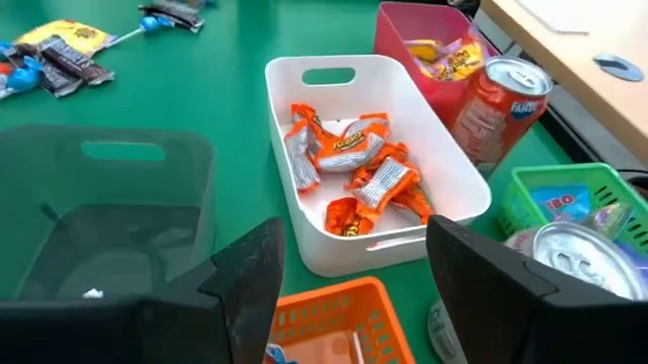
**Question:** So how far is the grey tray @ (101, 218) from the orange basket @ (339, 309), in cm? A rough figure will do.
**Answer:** 20 cm.

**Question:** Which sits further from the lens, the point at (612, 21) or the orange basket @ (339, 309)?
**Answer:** The point at (612, 21).

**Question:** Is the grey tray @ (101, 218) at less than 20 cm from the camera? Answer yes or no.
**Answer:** No.

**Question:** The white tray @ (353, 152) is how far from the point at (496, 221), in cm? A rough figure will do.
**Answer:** 16 cm.

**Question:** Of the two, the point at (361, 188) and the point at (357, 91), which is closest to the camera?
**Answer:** The point at (361, 188).

